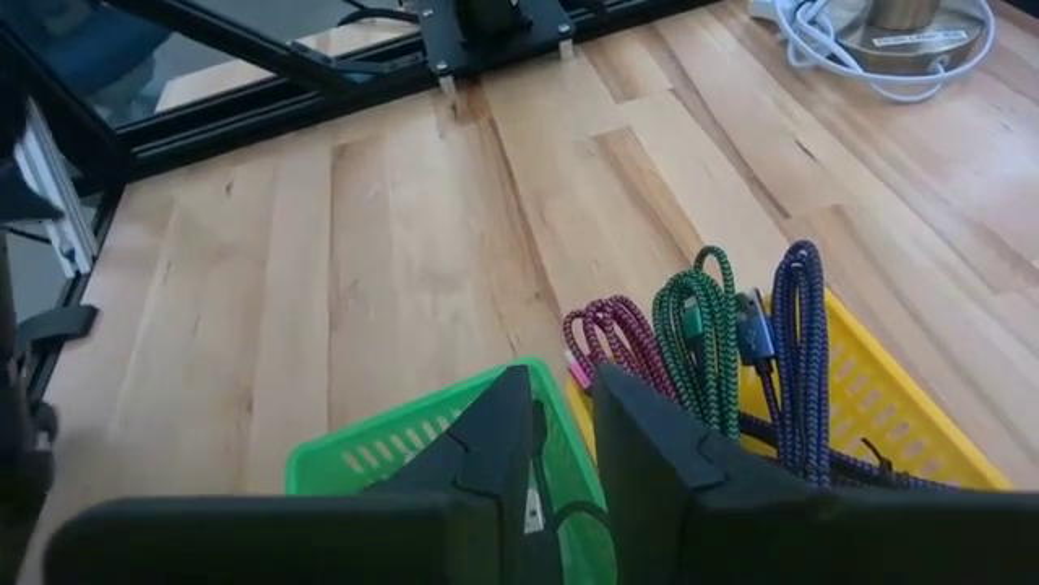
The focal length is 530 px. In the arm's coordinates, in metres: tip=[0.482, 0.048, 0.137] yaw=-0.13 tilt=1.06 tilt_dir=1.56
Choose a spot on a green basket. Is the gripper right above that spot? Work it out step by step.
Green basket: at (336, 463)
Going straight down, the gripper lands at: (600, 510)
Error right in the picture ≈ -0.108 m
Error up in the picture ≈ 0.030 m
Picture right, in the arm's axes = (cos(yaw), sin(yaw)) = (cos(-0.13), sin(-0.13)) = (0.992, -0.130)
Picture up, in the arm's axes = (-sin(yaw), cos(yaw)) = (0.130, 0.992)
Move = error right × picture right + error up × picture up = -0.108 × (0.992, -0.130) + 0.030 × (0.130, 0.992) = (-0.103, 0.044) m
Target = tip + move = (0.482, 0.048) + (-0.103, 0.044) = (0.379, 0.092) m
Length of the move = √((-0.103)² + 0.044²) = 0.112 m
Lined up (within 0.02 m)? 0.112 ≥ 0.02, so no
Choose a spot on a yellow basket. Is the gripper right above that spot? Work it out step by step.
Yellow basket: at (882, 407)
Going straight down, the gripper lands at: (600, 510)
Error right in the picture ≈ 0.103 m
Error up in the picture ≈ 0.035 m
Picture right, in the arm's axes = (cos(yaw), sin(yaw)) = (cos(-0.13), sin(-0.13)) = (0.992, -0.130)
Picture up, in the arm's axes = (-sin(yaw), cos(yaw)) = (0.130, 0.992)
Move = error right × picture right + error up × picture up = 0.103 × (0.992, -0.130) + 0.035 × (0.130, 0.992) = (0.107, 0.021) m
Target = tip + move = (0.482, 0.048) + (0.107, 0.021) = (0.589, 0.069) m
Length of the move = √(0.107² + 0.021²) = 0.109 m
Lined up (within 0.02 m)? 0.109 ≥ 0.02, so no
